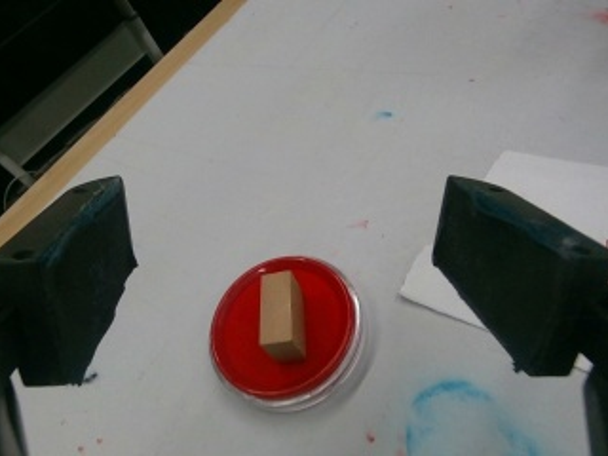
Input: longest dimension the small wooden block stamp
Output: 4.1 cm
